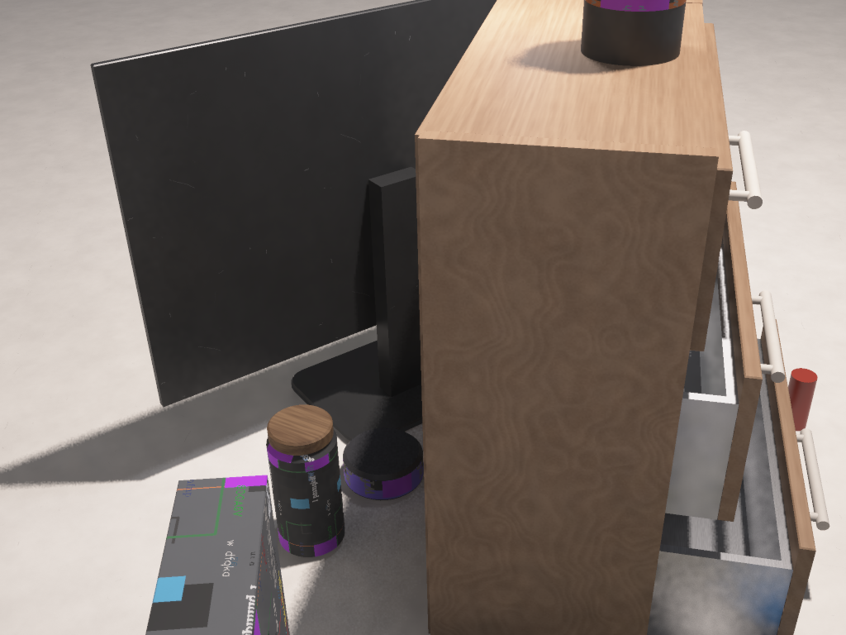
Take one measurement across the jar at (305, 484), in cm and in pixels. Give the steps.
Real span ~ 15.0 cm
Opposite edges: (298, 405), (312, 556)
Span in pixels = sqrt((312 - 298)**2 + (556 - 405)**2) = 152 px
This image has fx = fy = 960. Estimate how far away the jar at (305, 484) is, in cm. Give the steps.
Depth = focal length * real span / span in pixels = 960 * 15.0 / 152 = 94.7 cm
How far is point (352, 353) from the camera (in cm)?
121.9
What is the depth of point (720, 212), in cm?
60.5
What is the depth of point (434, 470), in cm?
74.4
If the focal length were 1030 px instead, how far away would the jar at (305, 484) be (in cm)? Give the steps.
Depth = focal length * real span / span in pixels = 1030 * 15.0 / 152 = 101.6 cm
